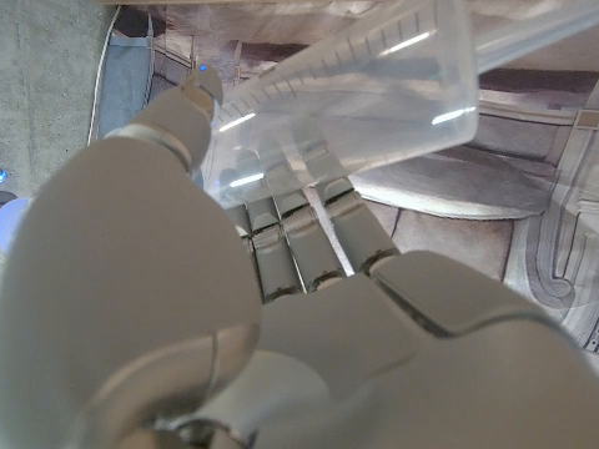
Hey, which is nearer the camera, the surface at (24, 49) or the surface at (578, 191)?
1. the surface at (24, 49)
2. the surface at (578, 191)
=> 2
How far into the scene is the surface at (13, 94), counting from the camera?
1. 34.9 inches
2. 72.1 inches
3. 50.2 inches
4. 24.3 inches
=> 4
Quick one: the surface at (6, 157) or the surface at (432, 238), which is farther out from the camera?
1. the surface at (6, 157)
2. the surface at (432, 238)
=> 1
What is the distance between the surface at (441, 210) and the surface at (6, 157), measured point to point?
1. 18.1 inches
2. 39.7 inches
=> 2
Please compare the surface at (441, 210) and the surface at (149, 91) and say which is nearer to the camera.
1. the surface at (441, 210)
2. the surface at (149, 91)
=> 1
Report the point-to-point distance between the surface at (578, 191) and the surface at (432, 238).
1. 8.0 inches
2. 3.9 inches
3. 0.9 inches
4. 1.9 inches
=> 1
